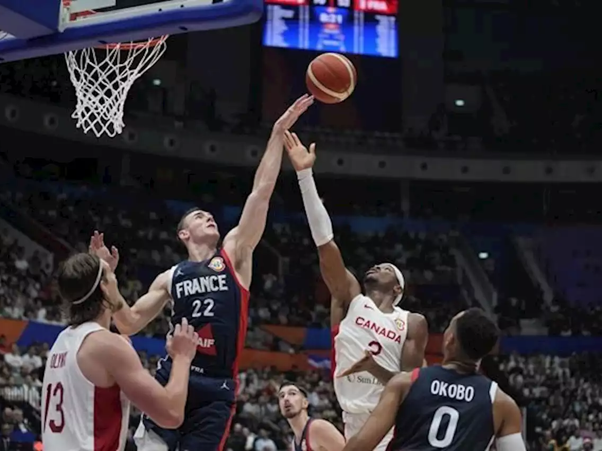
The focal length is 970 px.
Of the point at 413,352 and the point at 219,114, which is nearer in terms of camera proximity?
the point at 413,352

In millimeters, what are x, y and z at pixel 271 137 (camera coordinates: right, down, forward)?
(-176, -528, 5830)

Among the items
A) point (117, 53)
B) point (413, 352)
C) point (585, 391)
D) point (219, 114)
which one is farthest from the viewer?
point (219, 114)

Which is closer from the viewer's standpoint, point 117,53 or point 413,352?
point 413,352

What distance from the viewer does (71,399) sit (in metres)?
3.51

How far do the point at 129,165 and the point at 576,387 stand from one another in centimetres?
1092

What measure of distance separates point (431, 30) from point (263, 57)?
4.66m

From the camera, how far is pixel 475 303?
76.8 ft

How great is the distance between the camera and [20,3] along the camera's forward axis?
18.6ft

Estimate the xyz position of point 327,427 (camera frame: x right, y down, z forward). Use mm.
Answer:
(181, 1365, 6581)

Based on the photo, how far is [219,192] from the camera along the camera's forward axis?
23445 mm

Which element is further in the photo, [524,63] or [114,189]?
[524,63]

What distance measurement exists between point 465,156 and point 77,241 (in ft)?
33.0

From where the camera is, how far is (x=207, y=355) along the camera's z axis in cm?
499

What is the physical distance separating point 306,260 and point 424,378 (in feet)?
62.5

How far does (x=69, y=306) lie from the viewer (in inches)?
144

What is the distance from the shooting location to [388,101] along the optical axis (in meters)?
25.4

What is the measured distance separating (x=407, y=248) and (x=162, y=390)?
20514 millimetres

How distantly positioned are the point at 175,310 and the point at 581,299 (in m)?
20.2

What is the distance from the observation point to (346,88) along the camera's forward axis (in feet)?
20.9

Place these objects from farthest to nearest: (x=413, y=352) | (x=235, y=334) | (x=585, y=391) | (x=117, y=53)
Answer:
(x=585, y=391), (x=117, y=53), (x=413, y=352), (x=235, y=334)

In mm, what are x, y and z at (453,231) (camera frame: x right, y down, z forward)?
(3844, 153, 24552)

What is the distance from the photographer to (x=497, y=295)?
23705mm
